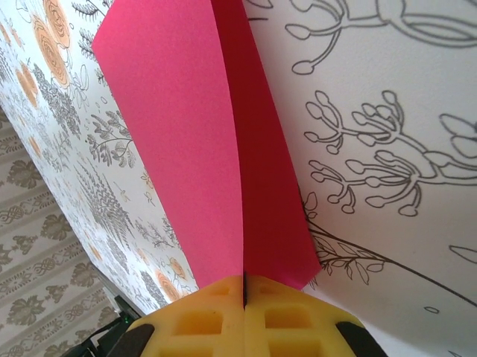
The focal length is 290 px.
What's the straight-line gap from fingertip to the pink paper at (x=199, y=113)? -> Approx. 2.3 inches
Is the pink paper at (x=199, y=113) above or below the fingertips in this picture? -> Above
